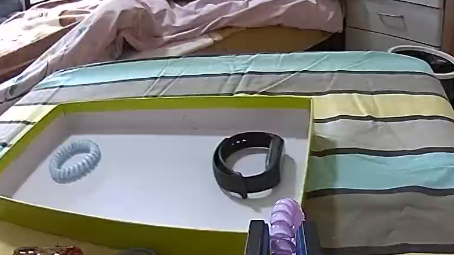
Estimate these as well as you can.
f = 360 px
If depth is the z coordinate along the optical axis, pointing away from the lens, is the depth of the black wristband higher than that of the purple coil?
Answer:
yes
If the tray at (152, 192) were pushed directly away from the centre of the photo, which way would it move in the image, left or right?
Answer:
left
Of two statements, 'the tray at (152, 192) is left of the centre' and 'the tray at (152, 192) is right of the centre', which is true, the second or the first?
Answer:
the first
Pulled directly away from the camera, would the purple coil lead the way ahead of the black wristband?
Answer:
no
